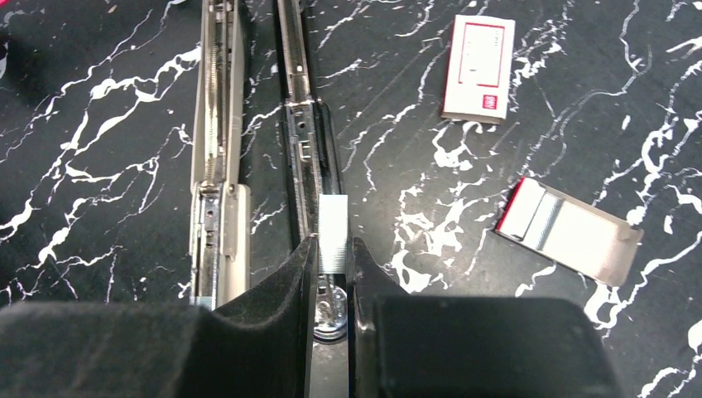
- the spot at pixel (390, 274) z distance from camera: 0.231 metres.
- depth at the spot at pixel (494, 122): 0.235 metres.
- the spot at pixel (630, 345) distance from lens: 0.215 metres.
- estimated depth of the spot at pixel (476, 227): 0.230 metres.
